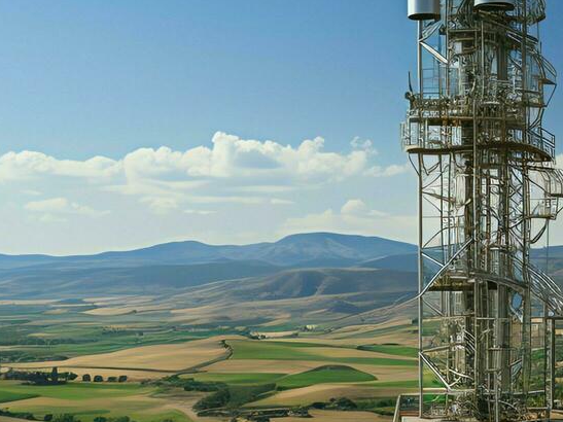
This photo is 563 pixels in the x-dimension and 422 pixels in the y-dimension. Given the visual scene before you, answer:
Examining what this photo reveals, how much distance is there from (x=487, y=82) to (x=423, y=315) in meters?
10.2

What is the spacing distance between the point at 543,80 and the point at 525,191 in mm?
5044

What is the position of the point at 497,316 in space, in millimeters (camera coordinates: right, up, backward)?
(9068, -4493, -37589)

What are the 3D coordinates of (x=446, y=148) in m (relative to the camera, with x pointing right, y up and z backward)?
(6.96, 2.58, -38.31)

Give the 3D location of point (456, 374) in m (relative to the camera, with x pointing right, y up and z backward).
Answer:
(7.46, -7.03, -37.97)

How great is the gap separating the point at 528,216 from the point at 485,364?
6.66 m

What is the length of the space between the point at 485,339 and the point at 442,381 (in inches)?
103

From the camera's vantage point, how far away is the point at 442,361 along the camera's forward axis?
39.2 m

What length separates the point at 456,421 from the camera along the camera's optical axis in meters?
35.0

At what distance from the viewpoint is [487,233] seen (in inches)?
1503

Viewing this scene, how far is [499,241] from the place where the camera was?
1510 inches

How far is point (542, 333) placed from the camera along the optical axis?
38383 mm

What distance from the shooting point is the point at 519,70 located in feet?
129

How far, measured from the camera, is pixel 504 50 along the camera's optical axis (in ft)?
128

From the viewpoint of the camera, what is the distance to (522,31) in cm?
3928

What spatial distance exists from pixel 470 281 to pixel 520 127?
22.7ft

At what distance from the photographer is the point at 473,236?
3790cm
